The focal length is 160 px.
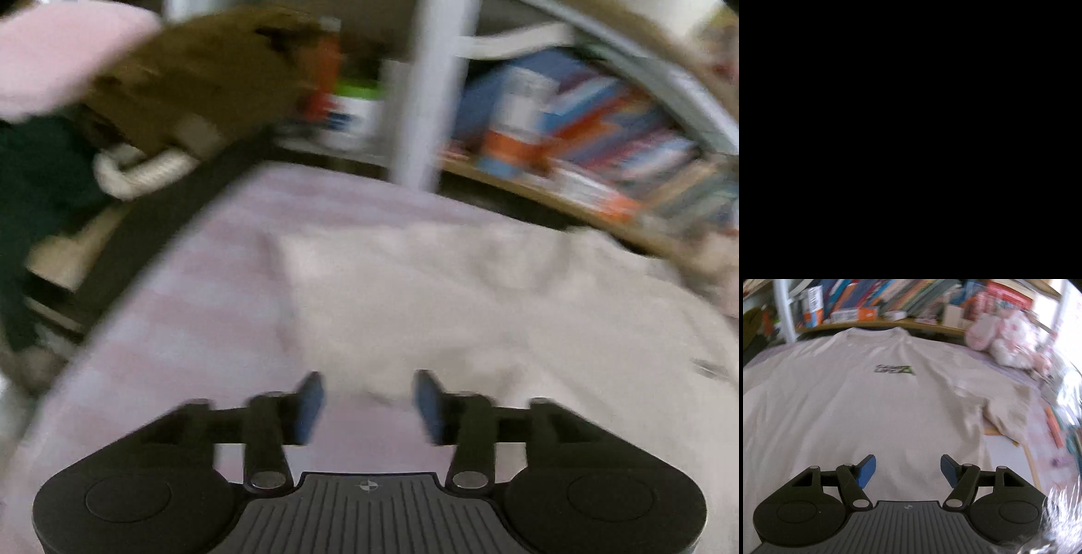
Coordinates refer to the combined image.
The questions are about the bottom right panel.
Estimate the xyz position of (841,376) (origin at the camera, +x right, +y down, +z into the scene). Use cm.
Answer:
(-12.4, -8.0, 26.8)

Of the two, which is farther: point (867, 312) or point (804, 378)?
point (867, 312)

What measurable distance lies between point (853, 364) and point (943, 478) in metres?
0.268

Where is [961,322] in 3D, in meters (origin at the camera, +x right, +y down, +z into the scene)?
(0.164, -0.297, 0.399)

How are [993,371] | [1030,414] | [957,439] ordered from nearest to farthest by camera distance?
[957,439], [1030,414], [993,371]

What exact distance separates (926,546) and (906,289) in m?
0.558

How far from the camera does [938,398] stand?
0.250 metres

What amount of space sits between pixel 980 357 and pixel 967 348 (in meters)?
0.054

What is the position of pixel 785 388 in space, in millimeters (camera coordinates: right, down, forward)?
(-245, -64, 243)

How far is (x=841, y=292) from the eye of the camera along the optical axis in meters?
0.359

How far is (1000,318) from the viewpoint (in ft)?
1.027

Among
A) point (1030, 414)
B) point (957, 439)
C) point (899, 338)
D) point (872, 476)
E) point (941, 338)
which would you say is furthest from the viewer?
point (941, 338)

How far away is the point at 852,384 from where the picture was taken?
255 millimetres

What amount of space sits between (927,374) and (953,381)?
0.050 m

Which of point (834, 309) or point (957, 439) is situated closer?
point (957, 439)

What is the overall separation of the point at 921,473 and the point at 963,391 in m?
0.173

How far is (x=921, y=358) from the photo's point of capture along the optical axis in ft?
1.064

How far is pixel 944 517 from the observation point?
0.048 metres

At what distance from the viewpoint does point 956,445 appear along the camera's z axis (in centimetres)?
19.3

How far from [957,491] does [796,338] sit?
2.134 feet

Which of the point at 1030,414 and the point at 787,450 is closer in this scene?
the point at 787,450

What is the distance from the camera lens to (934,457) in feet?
0.596

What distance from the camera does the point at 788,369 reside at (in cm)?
28.7
